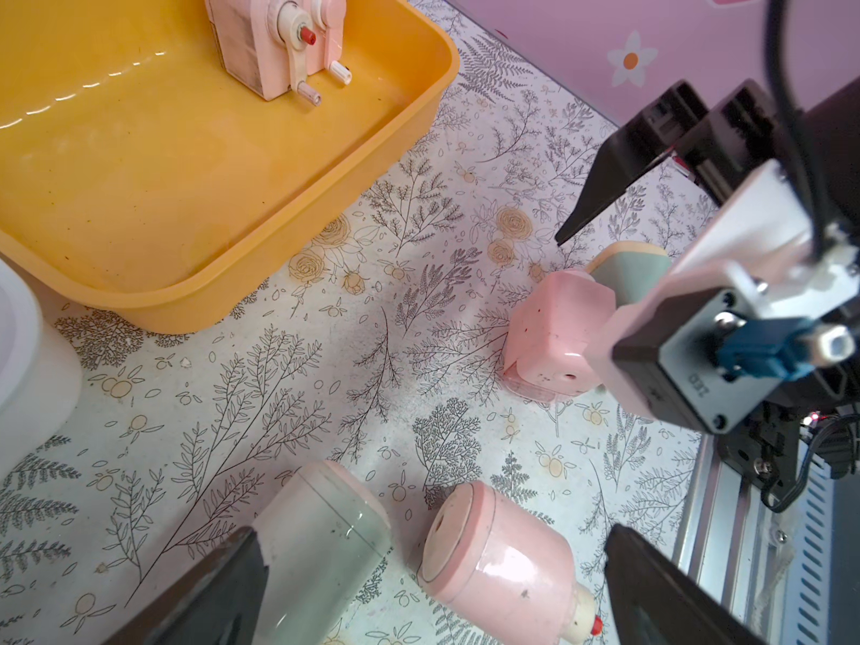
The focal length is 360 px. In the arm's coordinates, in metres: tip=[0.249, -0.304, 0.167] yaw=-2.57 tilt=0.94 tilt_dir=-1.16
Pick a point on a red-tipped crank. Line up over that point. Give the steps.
Red-tipped crank: at (494, 557)
Spot straight below the gripper: (389, 527)
Offset right in the picture ≈ 0.038 m
Offset up in the picture ≈ -0.010 m
Picture right, in the arm's axes = (cos(yaw), sin(yaw)) = (cos(-2.57), sin(-2.57)) = (-0.841, -0.541)
Picture up, in the arm's axes = (-sin(yaw), cos(yaw)) = (0.541, -0.841)
Move = offset right × picture right + offset up × picture up = 0.038 × (-0.841, -0.541) + (-0.010) × (0.541, -0.841) = (-0.037, -0.012) m
New position = tip + move = (0.249, -0.304) + (-0.037, -0.012) = (0.212, -0.316) m
Distance to move = √((-0.037)² + (-0.012)²) = 0.039 m
Lined up to begin with (within 0.02 m)? 0.039 ≥ 0.02, so no
